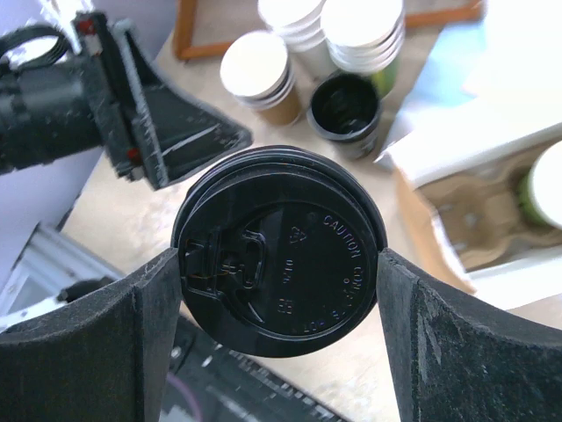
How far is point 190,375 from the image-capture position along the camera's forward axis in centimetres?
54.6

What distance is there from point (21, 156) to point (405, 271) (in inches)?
9.07

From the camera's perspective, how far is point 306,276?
149mm

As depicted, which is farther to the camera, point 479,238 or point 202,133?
point 479,238

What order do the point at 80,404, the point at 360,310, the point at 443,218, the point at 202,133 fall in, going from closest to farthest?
the point at 80,404
the point at 360,310
the point at 202,133
the point at 443,218

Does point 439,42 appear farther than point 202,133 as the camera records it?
Yes

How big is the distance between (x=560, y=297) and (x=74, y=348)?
522 millimetres

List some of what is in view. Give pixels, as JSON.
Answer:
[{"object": "open kraft paper bag", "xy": [435, 224]}]

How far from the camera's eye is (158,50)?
76.9 centimetres

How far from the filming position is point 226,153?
0.282 metres

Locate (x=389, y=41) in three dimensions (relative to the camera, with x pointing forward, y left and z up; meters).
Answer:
(0.434, -0.124, 0.192)

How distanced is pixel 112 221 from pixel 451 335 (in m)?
0.673

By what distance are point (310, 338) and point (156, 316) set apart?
68 mm

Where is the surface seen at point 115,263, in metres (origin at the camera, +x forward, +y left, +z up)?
(0.646, 0.281, -0.089)

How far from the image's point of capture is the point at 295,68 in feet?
1.913

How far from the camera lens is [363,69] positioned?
1.522ft

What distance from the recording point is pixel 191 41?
2.322ft

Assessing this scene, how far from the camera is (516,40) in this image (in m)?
0.493
